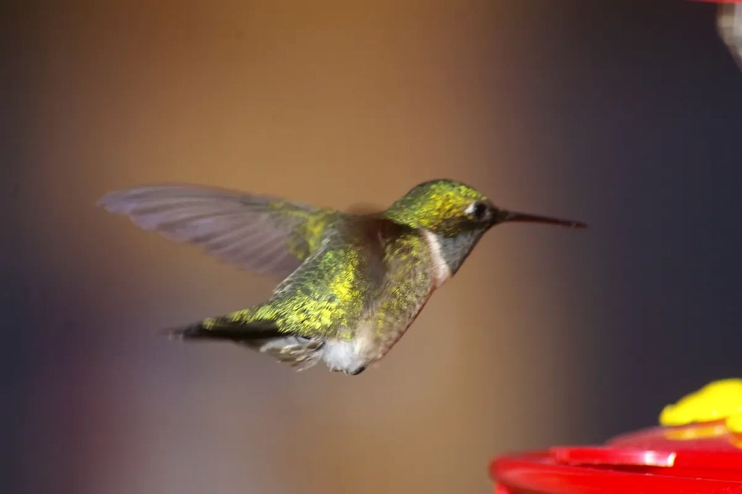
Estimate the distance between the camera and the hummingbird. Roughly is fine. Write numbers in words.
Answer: Twenty centimetres.
